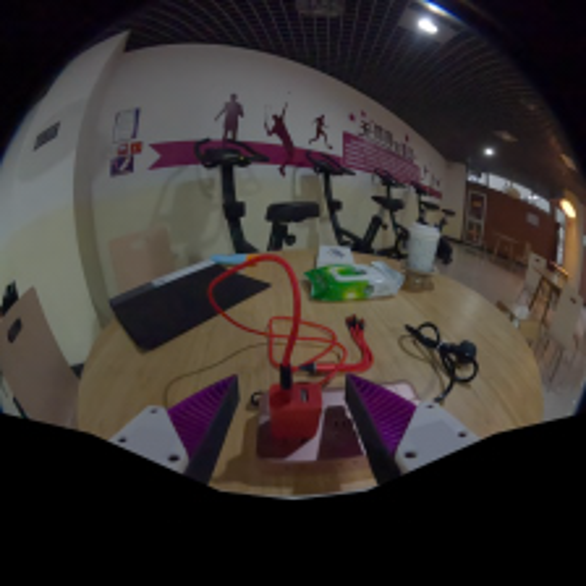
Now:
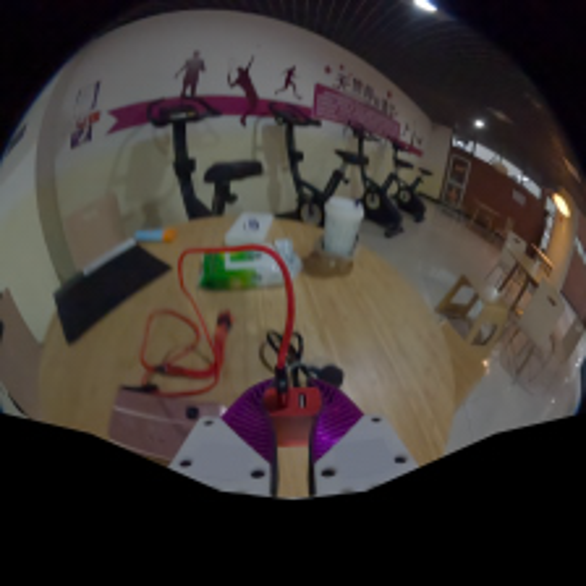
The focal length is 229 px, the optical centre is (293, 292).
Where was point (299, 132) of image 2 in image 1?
[335, 181]
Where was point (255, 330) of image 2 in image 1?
[385, 329]
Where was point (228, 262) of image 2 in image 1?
[338, 276]
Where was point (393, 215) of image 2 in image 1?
hidden
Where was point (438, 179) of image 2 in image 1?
[459, 218]
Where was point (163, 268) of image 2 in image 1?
[259, 284]
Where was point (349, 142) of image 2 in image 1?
[377, 190]
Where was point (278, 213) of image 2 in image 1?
hidden
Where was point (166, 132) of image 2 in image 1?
[211, 174]
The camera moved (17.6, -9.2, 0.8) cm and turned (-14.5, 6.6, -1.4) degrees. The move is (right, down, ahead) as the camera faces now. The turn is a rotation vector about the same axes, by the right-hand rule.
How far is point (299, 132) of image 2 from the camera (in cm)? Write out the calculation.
Match in image 1: (335, 181)
Lens distortion: too large to triangulate
Depth ≈ 212.0 cm
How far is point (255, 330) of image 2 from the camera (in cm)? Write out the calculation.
Match in image 1: (385, 329)
Lens distortion: too large to triangulate
Depth ≈ 37.4 cm
